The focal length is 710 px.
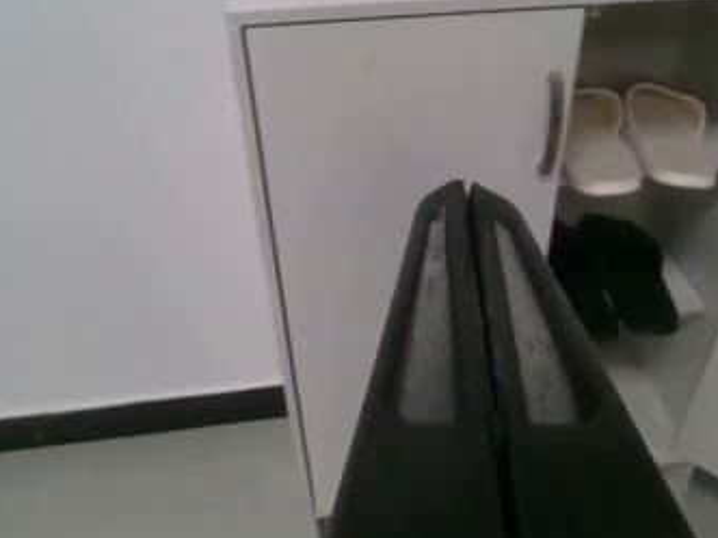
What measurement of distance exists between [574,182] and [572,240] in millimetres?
278

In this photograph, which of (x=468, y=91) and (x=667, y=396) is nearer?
(x=468, y=91)

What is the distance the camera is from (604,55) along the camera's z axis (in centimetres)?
92.1

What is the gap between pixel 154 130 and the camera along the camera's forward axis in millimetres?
924

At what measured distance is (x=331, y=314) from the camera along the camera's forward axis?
0.733 meters

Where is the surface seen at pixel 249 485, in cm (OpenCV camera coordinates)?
(-18.1, 36.0, 121.2)

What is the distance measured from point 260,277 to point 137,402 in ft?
1.115

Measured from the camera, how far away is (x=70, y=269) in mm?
1050

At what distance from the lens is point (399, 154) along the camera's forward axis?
0.618m

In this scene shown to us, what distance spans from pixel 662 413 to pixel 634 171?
51.2 cm

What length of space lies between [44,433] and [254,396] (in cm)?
35.6

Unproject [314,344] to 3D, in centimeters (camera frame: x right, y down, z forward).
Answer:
(-4.6, 8.0, 76.1)

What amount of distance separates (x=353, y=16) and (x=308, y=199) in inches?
6.76

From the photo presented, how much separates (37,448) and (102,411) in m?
0.141

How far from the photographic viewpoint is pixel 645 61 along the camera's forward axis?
0.931 meters

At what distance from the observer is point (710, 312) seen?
35.37 inches

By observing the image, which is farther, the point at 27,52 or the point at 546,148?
the point at 27,52

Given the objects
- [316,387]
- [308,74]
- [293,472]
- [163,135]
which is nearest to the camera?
[308,74]

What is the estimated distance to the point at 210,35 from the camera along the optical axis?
2.778 feet

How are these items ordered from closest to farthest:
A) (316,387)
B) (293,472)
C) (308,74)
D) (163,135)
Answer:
(308,74) < (316,387) < (163,135) < (293,472)

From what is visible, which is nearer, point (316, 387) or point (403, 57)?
point (403, 57)

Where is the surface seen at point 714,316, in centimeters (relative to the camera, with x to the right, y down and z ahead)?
(45.8, 6.2, 88.2)

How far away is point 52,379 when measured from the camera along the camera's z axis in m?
1.193
